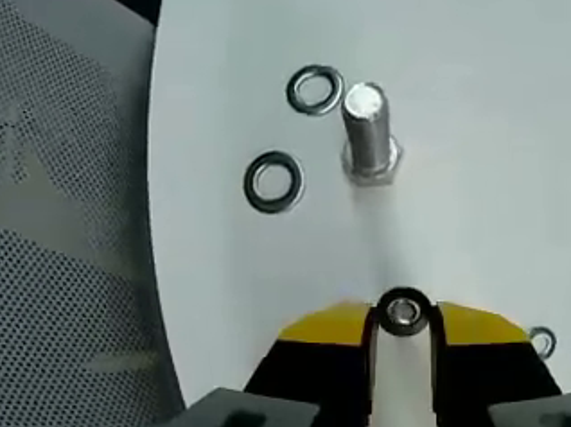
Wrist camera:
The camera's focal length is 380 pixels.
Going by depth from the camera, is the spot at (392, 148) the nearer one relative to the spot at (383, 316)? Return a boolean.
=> False
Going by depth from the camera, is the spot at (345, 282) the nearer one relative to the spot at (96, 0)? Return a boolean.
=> True
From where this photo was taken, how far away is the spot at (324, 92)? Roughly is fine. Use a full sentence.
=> The z-distance from the camera to the spot at (324, 92) is 223 mm.
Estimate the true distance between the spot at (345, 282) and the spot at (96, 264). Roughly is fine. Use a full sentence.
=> The vector from the spot at (345, 282) to the spot at (96, 264) has a length of 159 mm.
